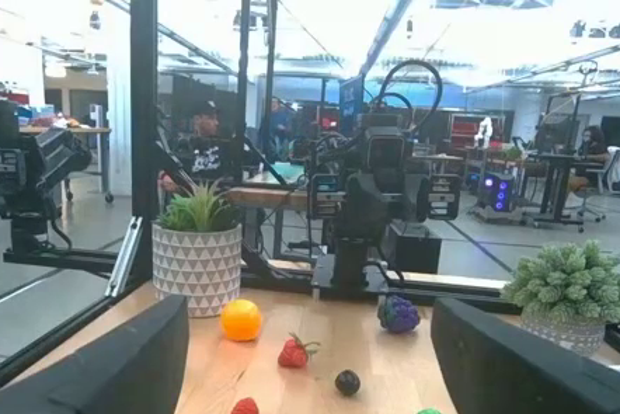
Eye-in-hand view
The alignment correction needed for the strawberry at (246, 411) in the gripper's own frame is 33 mm left and 227 mm down.
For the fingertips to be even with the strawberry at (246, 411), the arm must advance 240 mm.
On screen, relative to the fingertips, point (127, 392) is lower.
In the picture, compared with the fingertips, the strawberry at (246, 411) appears lower.
